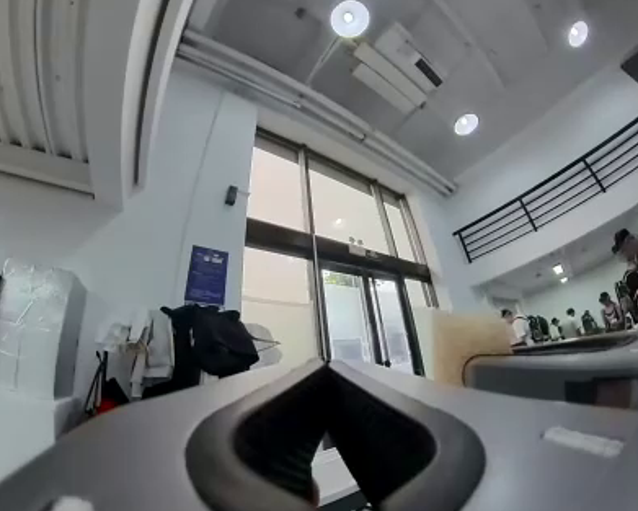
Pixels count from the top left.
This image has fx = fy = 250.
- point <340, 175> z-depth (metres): 4.35
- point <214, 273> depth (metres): 1.89
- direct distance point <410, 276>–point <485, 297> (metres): 2.65
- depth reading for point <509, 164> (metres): 4.71
